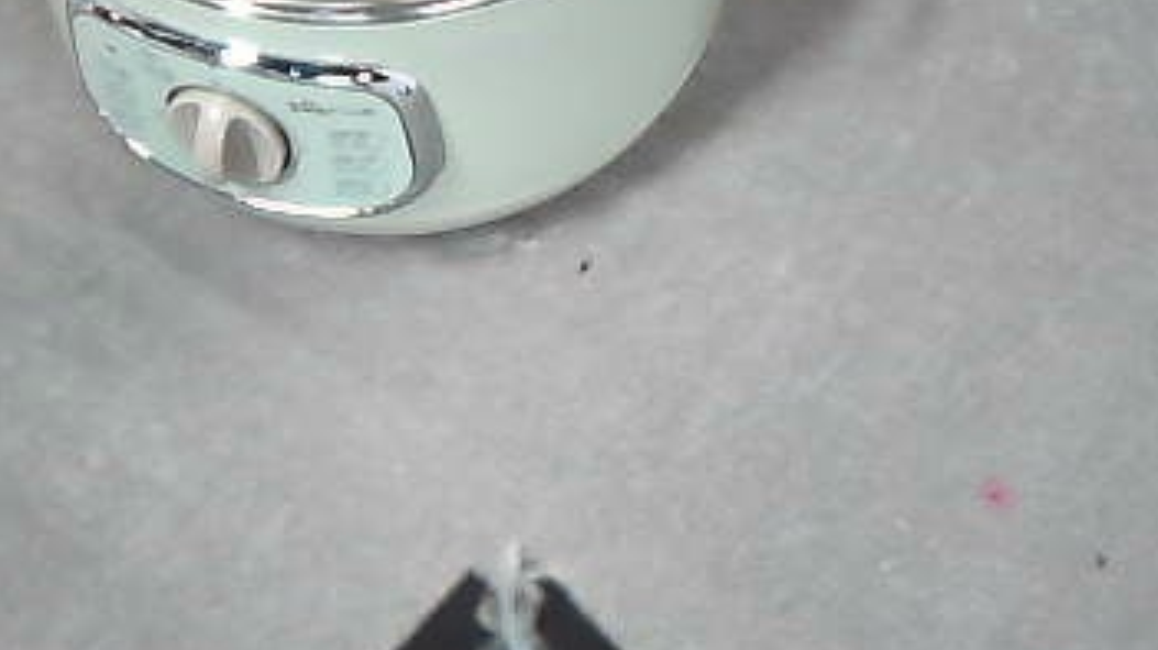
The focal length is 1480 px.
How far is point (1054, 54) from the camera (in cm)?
56.6
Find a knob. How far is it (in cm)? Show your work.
Pixel: (235, 143)
Endpoints: (165, 108), (286, 169)
Size in the image = √((286 − 165)² + (169 − 108)²) = 136 px
Real size ≈ 4.0 cm
Distance from the camera = focal length × real size / size in the image = 1480 × 4.0 / 136 = 43.5 cm
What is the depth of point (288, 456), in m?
0.496
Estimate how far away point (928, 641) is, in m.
0.465
